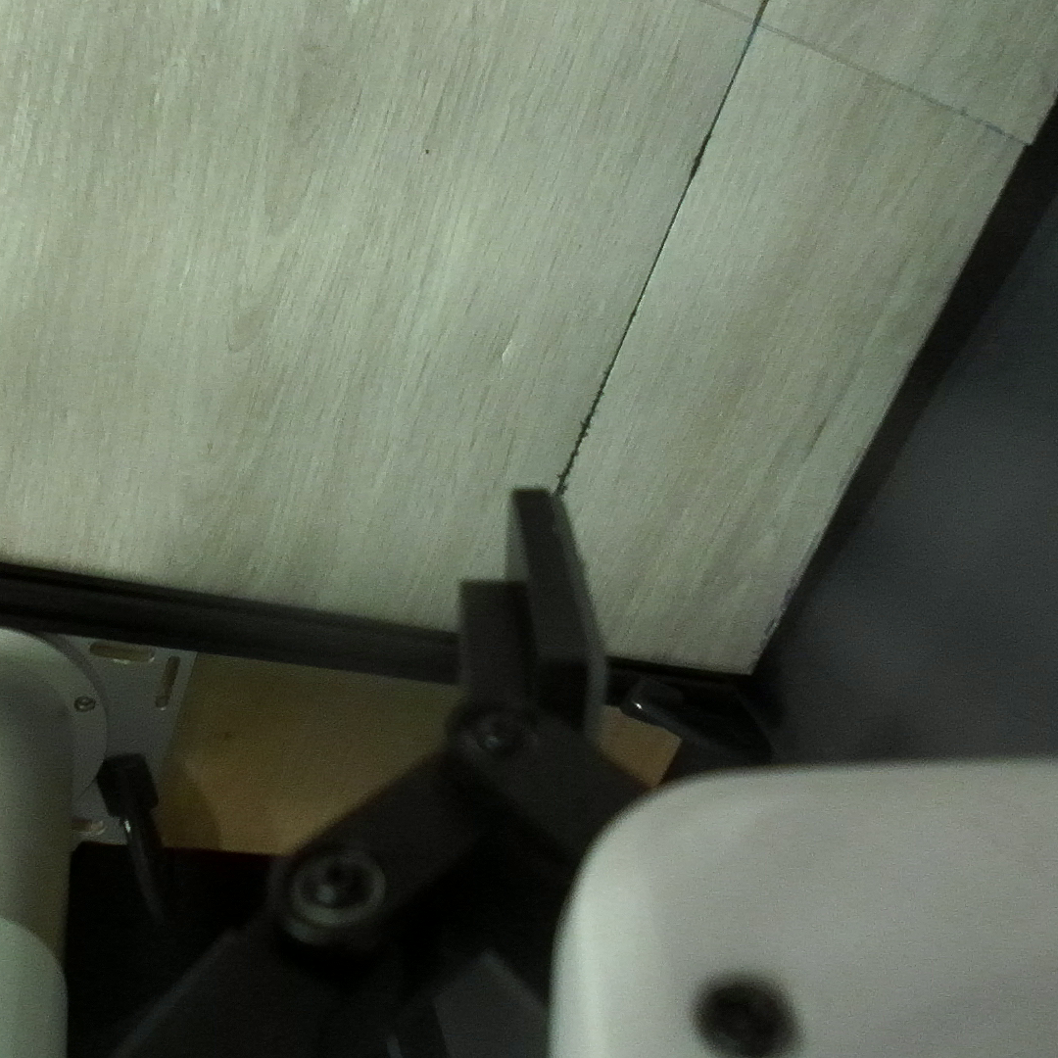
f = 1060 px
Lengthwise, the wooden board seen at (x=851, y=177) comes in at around 29 cm.
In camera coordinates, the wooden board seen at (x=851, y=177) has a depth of 46 cm.
